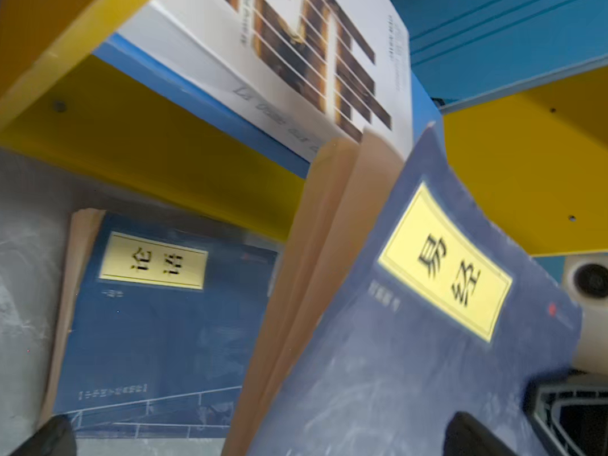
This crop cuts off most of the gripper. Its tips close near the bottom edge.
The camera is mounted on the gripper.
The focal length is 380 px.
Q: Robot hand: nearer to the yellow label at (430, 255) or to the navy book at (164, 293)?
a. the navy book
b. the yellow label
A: b
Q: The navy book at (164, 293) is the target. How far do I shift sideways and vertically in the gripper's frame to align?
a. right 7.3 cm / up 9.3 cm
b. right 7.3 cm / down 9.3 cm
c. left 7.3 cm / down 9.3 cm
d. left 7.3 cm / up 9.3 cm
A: c
